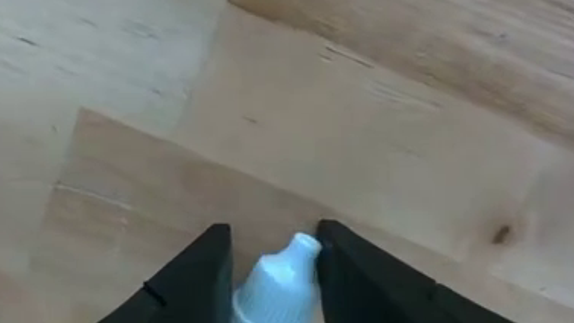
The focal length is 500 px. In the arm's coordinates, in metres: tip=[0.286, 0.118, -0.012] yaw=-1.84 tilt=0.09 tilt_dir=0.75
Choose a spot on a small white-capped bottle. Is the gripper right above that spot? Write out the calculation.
Small white-capped bottle: pixel (271, 308)
Spot straight below the gripper: (286, 249)
Gap right in the image ≈ -0.003 m
Gap up in the image ≈ -0.004 m
Image right, in the arm's axes = (cos(yaw), sin(yaw)) = (cos(-1.84), sin(-1.84)) = (-0.266, -0.964)
Image up, in the arm's axes = (-sin(yaw), cos(yaw)) = (0.964, -0.266)
Move = gap right * image right + gap up * image up = -0.003 * (-0.266, -0.964) + (-0.004) * (0.964, -0.266) = (-0.003, 0.004) m
Goal = tip + move = (0.286, 0.118) + (-0.003, 0.004) = (0.283, 0.122) m
Length of the move = sqrt((-0.003)^2 + 0.004^2) = 0.005 m
Lined up (within 0.02 m)? 0.005 < 0.02, so yes
